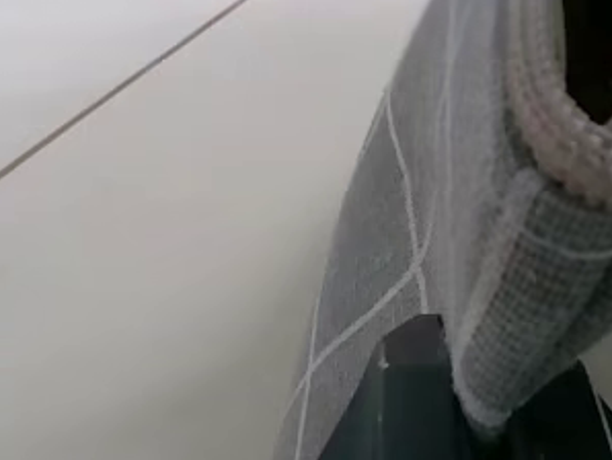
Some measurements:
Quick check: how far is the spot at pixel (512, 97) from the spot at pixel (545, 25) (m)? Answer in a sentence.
The actual distance between the spot at pixel (512, 97) and the spot at pixel (545, 25) is close to 0.007 m.
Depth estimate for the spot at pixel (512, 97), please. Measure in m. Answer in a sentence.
Measured from the camera, the spot at pixel (512, 97) is 0.059 m away.
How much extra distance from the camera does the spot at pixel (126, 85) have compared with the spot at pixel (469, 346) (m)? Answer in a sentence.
The range offset of the spot at pixel (126, 85) beyond the spot at pixel (469, 346) is 0.247 m.
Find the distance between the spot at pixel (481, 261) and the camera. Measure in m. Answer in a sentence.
The distance between the lens and the spot at pixel (481, 261) is 0.061 m.
